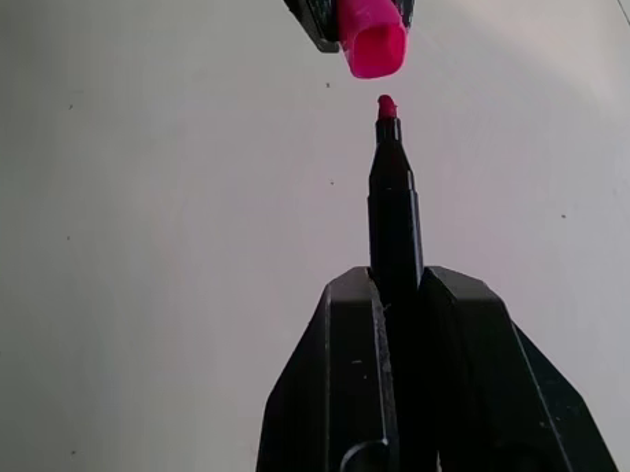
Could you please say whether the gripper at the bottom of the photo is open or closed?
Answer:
Closed around a marker
Is the surface at (x=76, y=369) set back farther from the camera than the marker at (x=391, y=203)? Write 1 for yes and 0 for no.
Answer:
1
What's the as-the-crow-flies distance from the surface at (x=335, y=28) to the surface at (x=184, y=132)? Answer in a sentence.
Answer:
The distance of the surface at (x=335, y=28) from the surface at (x=184, y=132) is about 9.8 cm.
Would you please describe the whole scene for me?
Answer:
Dark gripper fingers at the bottom hold a black marker with a pinkish-red tip pointing up the picture. Just above the tip is the open end of a bright pink cap, held by another dark gripper at the top edge. Behind them is a plain, pale surface with a few small dark specks.
how far apart the marker at (x=391, y=203) and the surface at (x=286, y=393)
Answer in a sentence.
Answer:
The 3D distance between the marker at (x=391, y=203) and the surface at (x=286, y=393) comes to 4.4 cm.
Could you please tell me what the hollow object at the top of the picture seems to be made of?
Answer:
It seems to be made of smooth, bright pink plastic.
5 cm: is the surface at (x=335, y=28) farther than that from the camera? Write 1 for yes and 0 for no.
Answer:
1
